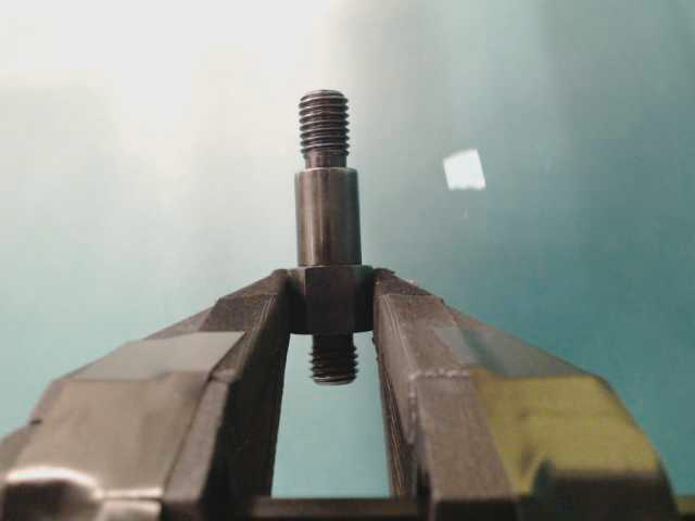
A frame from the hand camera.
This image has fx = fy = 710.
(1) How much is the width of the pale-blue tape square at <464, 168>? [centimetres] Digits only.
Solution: 1.2
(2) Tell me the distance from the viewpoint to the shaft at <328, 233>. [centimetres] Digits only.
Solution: 15.6
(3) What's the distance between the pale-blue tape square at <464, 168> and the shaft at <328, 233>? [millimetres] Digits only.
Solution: 87
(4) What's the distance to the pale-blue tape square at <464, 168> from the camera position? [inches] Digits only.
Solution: 9.0
